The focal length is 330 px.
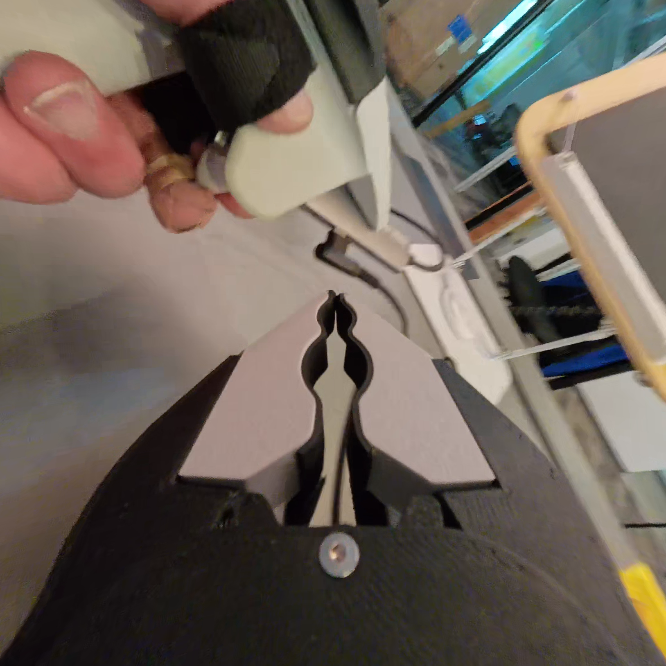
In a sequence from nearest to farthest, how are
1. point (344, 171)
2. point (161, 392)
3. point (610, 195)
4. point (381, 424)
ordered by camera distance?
point (381, 424)
point (344, 171)
point (161, 392)
point (610, 195)

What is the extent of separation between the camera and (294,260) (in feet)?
0.845

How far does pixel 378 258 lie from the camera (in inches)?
6.14

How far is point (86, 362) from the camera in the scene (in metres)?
0.140

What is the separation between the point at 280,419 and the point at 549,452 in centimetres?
54.7

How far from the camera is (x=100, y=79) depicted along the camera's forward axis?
82mm

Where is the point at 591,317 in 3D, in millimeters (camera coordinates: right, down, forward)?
(1205, -73, 1520)

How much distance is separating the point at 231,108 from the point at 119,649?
0.344 feet

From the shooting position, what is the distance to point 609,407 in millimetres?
3803

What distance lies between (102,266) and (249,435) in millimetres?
137

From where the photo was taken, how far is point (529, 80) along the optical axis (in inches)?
172.38

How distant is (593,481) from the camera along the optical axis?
571mm

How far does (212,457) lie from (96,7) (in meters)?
0.105

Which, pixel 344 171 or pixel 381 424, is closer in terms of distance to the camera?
pixel 381 424

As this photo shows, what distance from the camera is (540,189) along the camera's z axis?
324mm

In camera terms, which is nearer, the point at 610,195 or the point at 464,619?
the point at 464,619

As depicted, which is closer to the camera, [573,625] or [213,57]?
[573,625]

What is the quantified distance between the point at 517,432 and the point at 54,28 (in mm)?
137

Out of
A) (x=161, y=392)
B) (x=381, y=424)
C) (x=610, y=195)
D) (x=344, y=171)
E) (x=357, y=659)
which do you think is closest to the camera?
(x=357, y=659)

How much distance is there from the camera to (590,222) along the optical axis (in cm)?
29.6

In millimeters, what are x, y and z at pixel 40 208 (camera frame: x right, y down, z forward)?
(-132, -57, 150)

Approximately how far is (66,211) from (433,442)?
7.46 inches

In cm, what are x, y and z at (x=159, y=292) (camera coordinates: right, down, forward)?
(-9.1, -2.2, 17.3)
